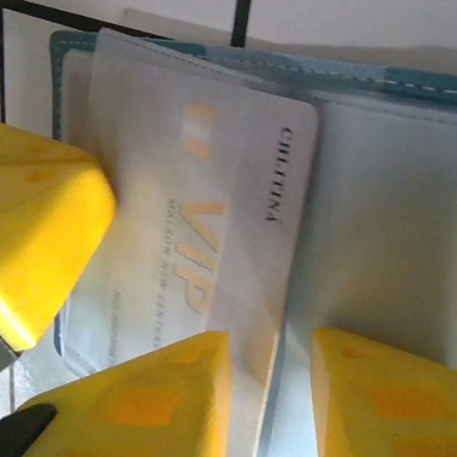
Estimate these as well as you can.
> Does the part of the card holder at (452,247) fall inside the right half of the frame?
Yes.
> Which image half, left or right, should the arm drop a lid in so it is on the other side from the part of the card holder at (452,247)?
Left.
